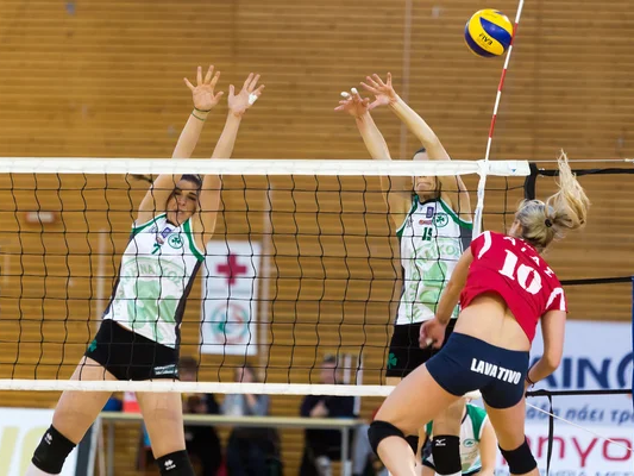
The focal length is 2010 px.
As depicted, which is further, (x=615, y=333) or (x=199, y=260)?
(x=615, y=333)

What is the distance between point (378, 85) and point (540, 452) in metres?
7.23

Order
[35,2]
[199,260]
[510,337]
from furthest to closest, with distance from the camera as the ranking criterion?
[35,2], [199,260], [510,337]

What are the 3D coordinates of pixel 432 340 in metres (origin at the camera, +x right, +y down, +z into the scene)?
(0.60, 0.53, 10.39)

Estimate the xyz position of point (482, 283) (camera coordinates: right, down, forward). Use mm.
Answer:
(774, 214, 9417)

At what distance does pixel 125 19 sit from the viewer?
21.8 metres

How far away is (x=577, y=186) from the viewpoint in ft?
33.1

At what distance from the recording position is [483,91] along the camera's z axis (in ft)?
70.2

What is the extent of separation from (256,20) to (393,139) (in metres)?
1.99

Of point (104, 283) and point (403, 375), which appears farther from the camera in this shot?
point (104, 283)

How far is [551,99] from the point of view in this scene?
2136 cm

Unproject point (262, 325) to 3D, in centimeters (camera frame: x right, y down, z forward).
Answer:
(-58, 92, 2121)

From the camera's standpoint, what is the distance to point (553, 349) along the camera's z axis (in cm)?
970

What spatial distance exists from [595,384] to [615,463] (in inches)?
51.7

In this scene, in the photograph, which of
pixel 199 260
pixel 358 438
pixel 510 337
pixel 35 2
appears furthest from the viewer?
pixel 35 2

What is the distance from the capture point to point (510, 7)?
831 inches

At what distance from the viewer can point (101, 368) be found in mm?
11203

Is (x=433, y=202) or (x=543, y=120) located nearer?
(x=433, y=202)

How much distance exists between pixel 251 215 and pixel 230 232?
292 mm

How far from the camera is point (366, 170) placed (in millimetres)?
11623

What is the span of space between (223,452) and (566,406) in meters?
3.47

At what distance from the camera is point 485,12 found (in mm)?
13126

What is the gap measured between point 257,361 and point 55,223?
2.69 meters
